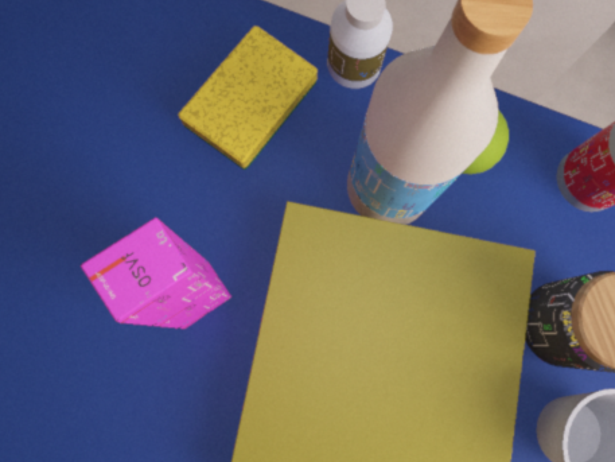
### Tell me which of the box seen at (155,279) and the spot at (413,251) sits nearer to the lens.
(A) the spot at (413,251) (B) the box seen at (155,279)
B

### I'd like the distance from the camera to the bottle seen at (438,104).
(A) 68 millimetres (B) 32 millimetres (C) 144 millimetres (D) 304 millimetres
D

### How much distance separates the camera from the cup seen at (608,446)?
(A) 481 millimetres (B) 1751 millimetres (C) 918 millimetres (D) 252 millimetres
A

